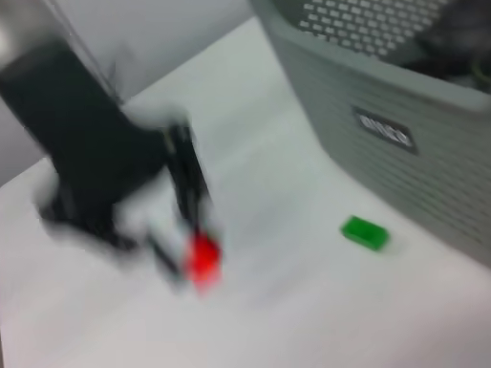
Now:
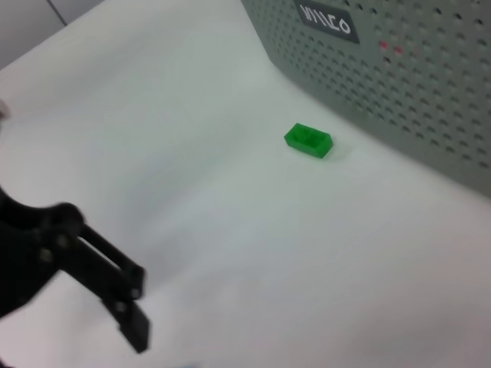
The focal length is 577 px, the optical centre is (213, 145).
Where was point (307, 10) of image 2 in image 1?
[365, 119]
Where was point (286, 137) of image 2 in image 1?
[341, 229]
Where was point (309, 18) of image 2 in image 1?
[367, 125]
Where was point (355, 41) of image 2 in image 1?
[414, 152]
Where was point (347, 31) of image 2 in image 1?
[406, 143]
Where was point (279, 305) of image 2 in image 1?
out of view
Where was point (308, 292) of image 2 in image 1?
out of view
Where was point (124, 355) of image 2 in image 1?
out of view
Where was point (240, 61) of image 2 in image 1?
[291, 146]
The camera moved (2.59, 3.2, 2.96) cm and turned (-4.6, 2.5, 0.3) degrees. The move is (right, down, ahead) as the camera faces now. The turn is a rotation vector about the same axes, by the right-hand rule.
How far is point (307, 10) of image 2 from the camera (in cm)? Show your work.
Match in image 1: (365, 119)
Lens distortion: small
Corrected for the turn = (365, 119) rotated by (4.6, -2.5, -0.3) degrees = (339, 72)
Shift in y = 72 - 10 = 62 px
Pixels from centre = 72 - 145 = -73 px
Depth = (focal length * move down - pixels from centre * move ahead) / shift = (577 * 3.2 - (-73) * 2.96) / 62 = (1846.4 - (-216.08)) / 62 = 2062.48 / 62 = 33.3 cm
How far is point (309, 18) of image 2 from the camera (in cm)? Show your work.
Match in image 1: (367, 125)
Lens distortion: small
Corrected for the turn = (367, 125) rotated by (4.6, -2.5, -0.3) degrees = (341, 78)
Shift in y = 78 - 18 = 60 px
Pixels from centre = 78 - 145 = -67 px
Depth = (focal length * move down - pixels from centre * move ahead) / shift = (577 * 3.2 - (-67) * 2.96) / 60 = (1846.4 - (-198.32)) / 60 = 2044.72 / 60 = 34.1 cm
